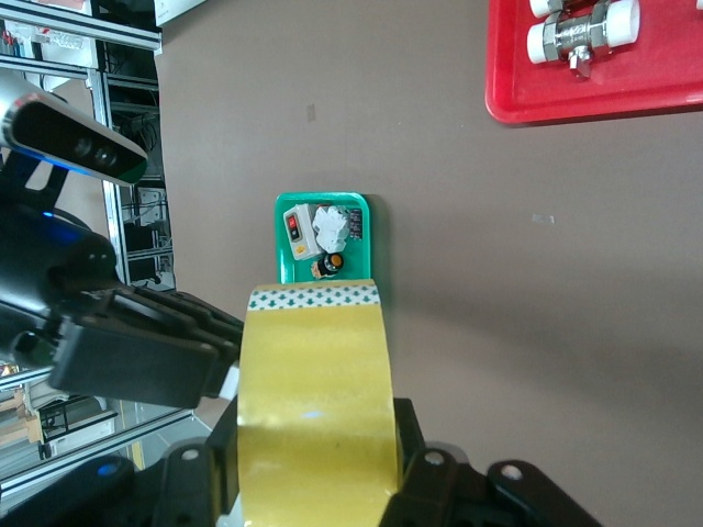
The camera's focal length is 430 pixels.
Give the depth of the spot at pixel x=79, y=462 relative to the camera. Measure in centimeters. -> About 118 centimeters.
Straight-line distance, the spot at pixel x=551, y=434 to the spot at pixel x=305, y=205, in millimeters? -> Around 547 millimeters.
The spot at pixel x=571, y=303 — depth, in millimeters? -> 531 millimeters or so.
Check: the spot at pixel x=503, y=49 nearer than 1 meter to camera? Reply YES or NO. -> YES
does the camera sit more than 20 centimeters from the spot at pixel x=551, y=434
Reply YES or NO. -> YES
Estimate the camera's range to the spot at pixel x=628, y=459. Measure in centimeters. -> Estimated at 51 centimeters.
